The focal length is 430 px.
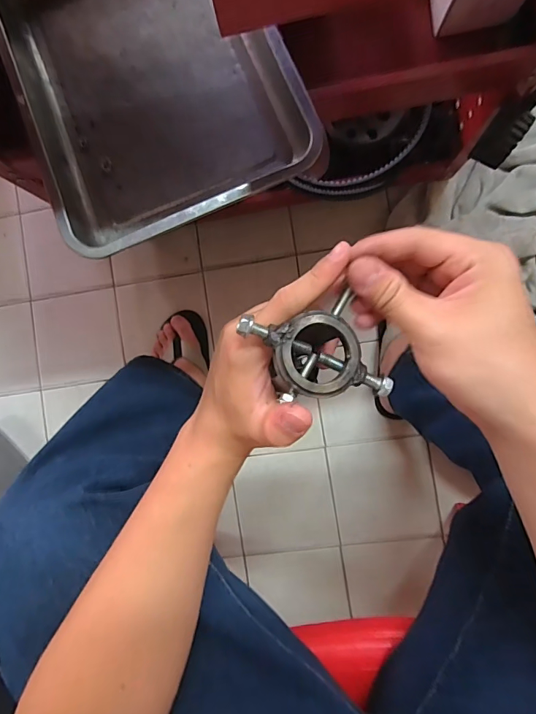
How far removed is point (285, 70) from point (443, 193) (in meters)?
0.481

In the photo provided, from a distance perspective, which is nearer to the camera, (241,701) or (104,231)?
(241,701)

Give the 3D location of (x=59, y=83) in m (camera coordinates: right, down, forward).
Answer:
(-0.253, -0.332, 0.484)

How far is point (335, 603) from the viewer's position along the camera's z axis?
2.892 ft

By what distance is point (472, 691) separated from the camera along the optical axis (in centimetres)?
38.5

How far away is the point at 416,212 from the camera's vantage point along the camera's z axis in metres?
0.777

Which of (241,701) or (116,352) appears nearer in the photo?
(241,701)

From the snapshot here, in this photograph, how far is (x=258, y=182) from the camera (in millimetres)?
419

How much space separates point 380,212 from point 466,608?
0.672 meters

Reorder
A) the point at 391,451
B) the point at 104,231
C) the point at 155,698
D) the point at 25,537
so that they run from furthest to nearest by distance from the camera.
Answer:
1. the point at 391,451
2. the point at 104,231
3. the point at 25,537
4. the point at 155,698

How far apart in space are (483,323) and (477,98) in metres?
0.581

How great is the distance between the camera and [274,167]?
1.530 ft

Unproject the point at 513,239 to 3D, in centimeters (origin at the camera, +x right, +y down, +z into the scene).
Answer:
(40.3, -19.5, 71.5)

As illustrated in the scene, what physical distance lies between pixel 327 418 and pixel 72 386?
1.799 feet

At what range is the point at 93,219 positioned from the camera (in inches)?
18.26

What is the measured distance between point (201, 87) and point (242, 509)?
74.7cm

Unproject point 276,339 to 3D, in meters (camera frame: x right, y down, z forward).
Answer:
(0.004, -0.010, 0.244)

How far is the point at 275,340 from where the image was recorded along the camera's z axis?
0.244 metres

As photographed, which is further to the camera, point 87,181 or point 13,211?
point 13,211

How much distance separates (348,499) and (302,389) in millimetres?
702

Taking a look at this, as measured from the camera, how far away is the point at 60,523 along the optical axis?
1.157 feet

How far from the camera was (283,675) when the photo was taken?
404 mm

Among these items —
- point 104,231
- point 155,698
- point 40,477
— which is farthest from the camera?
point 104,231
